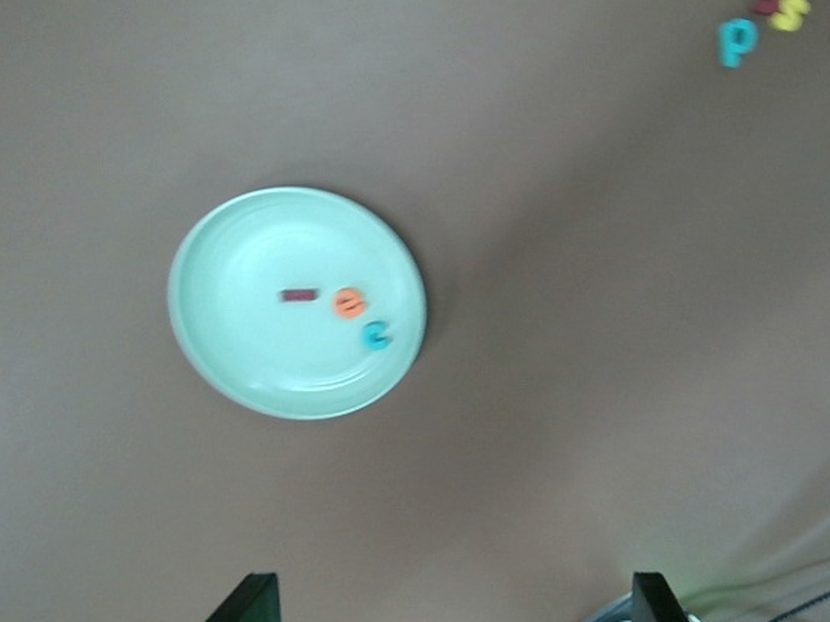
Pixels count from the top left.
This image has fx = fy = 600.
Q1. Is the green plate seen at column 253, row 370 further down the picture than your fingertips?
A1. no

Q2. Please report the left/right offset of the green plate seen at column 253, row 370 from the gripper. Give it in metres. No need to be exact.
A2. left by 0.20 m

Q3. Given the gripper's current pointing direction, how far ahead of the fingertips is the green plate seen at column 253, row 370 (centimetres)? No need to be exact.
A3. 35 cm

